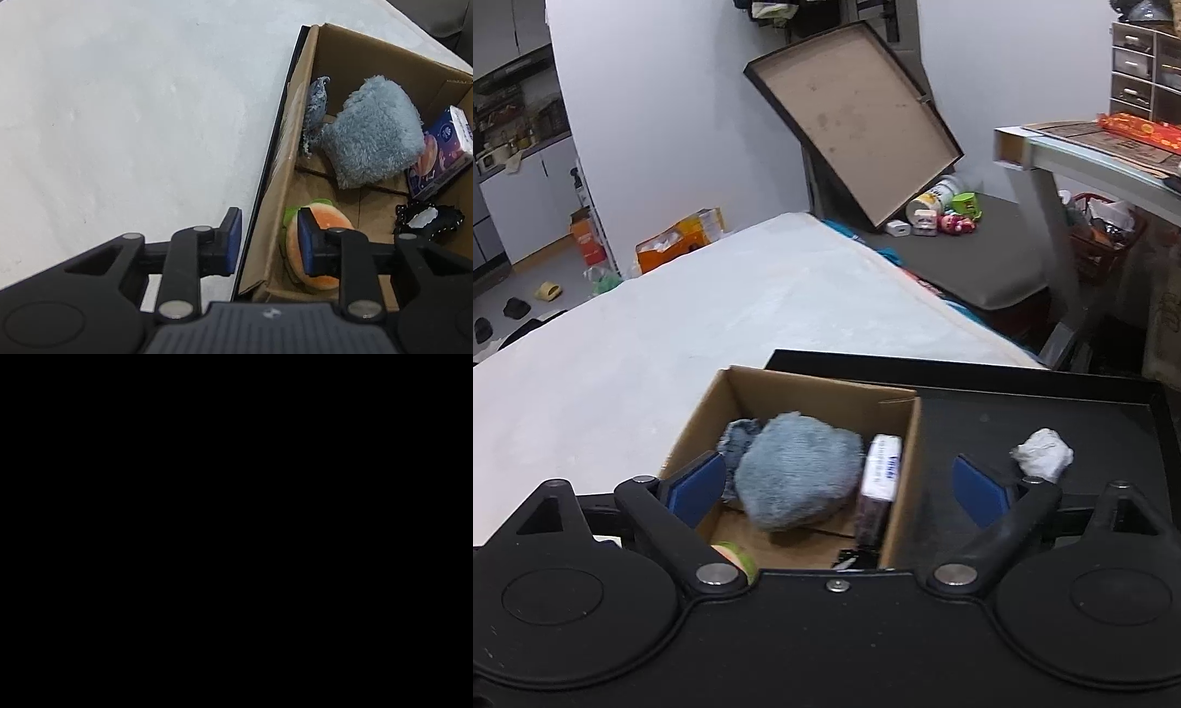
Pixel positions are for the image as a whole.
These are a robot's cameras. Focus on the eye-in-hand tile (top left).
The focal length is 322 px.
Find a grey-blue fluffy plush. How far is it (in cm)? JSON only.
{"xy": [374, 135], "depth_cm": 19.6}
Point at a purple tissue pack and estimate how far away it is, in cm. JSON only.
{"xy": [443, 153], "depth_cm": 21.0}
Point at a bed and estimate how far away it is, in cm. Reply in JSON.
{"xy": [101, 109], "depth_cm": 26.8}
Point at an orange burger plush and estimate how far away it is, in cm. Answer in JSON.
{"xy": [331, 218], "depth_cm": 18.8}
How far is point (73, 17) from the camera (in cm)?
35.2
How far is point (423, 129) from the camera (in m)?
0.268
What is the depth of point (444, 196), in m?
0.224
